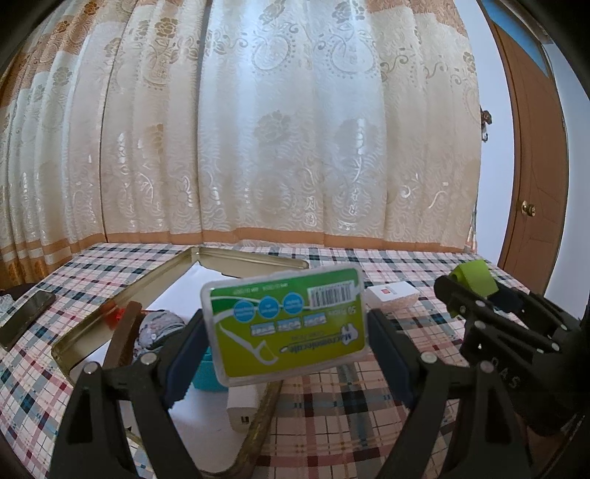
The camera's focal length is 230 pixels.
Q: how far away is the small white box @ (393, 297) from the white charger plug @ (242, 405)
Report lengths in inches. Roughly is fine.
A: 10 in
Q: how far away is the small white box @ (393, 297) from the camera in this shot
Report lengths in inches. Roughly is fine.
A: 11 in
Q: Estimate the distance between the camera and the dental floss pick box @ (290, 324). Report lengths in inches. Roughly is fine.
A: 4 in
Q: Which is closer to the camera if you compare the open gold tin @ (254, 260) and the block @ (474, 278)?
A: the block
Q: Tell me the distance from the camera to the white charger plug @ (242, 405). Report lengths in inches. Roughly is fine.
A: 5 in
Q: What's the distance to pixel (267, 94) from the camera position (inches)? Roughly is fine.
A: 16 in
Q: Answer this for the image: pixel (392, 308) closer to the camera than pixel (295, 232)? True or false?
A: true
